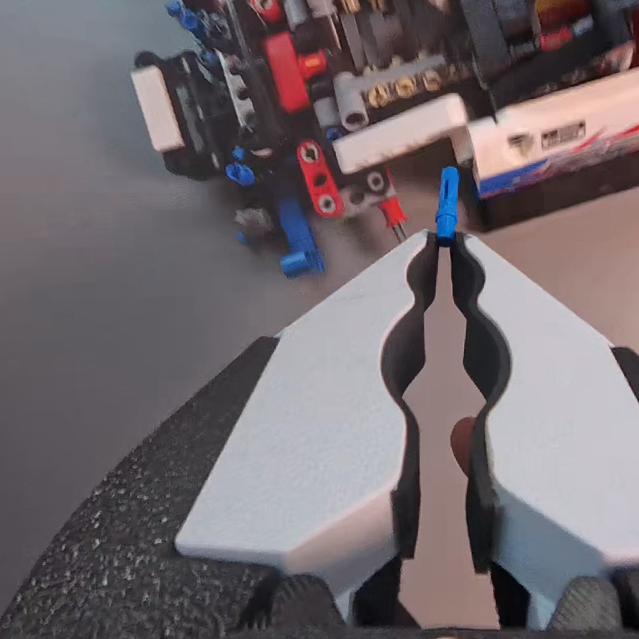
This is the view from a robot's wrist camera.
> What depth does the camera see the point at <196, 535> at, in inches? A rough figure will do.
3 in
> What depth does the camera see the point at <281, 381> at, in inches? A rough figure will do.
4 in
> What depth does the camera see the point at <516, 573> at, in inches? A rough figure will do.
3 in
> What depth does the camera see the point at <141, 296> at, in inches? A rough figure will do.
8 in
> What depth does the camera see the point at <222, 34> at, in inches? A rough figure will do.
7 in
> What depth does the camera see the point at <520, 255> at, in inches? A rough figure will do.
7 in
